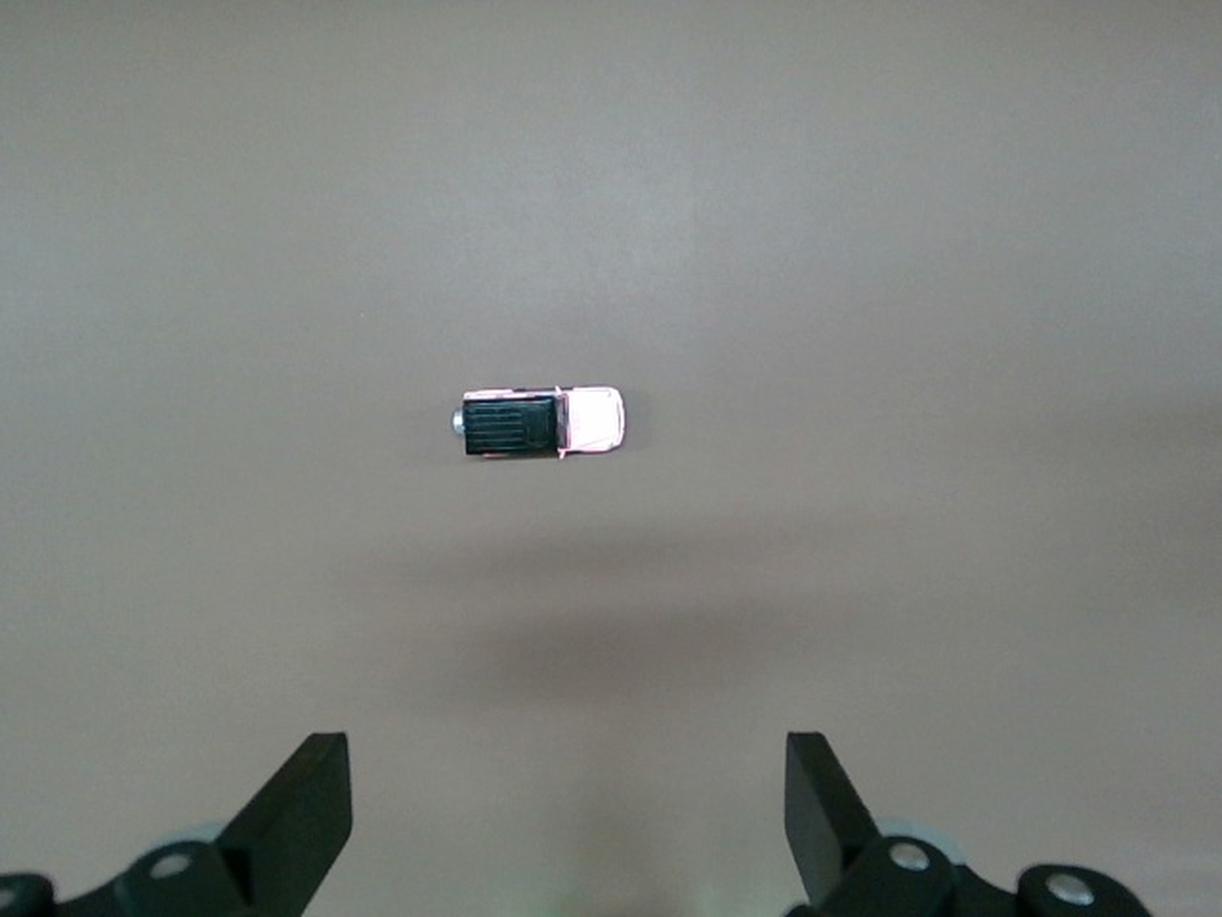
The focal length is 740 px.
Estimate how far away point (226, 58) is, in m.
0.559
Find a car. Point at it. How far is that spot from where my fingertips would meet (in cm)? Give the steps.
Where the fingertips would meet: at (570, 746), depth ~ 16.4 cm
Car: at (503, 421), depth ~ 56.5 cm
Ahead = object depth - fingertip depth = 56.5 - 16.4 = 40.1 cm
Right of the fingertips ~ -7.6 cm
Down from the fingertips ~ -9.7 cm
Straight-line distance = sqrt(ahead**2 + right**2 + down**2) = sqrt(40.1**2 + (-7.6)**2 + (-9.7)**2) = 42.0 cm
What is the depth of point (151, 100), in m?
0.564
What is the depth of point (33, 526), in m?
0.620
